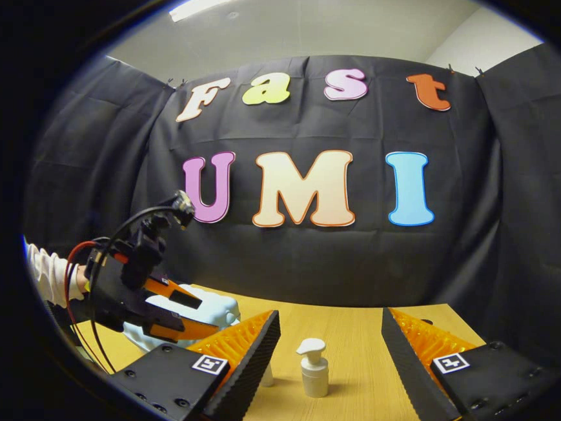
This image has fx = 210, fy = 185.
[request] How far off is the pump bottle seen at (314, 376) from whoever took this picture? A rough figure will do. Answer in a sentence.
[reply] The pump bottle seen at (314, 376) sits 9 inches from the camera.
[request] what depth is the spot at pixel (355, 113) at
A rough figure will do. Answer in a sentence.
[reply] The camera sees the spot at pixel (355, 113) at a depth of 29 inches.
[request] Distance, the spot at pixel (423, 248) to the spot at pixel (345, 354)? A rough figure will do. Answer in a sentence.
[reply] The 3D distance between the spot at pixel (423, 248) and the spot at pixel (345, 354) comes to 18 inches.
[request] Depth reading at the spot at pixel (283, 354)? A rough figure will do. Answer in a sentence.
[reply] Looking through the camera, the spot at pixel (283, 354) is about 16 inches away.
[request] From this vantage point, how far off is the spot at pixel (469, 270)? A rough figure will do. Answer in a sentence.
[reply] The range from the camera to the spot at pixel (469, 270) is 19 inches.
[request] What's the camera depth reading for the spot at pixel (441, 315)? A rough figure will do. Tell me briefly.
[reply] The spot at pixel (441, 315) sits 17 inches from the camera.
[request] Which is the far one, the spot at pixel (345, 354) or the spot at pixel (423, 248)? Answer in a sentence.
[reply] Comparing the spot at pixel (423, 248) and the spot at pixel (345, 354), the more distant object is the spot at pixel (423, 248).
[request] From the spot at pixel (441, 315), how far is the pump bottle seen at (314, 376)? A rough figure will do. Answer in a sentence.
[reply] Taking depth into account, the spot at pixel (441, 315) and the pump bottle seen at (314, 376) are 20 inches apart.
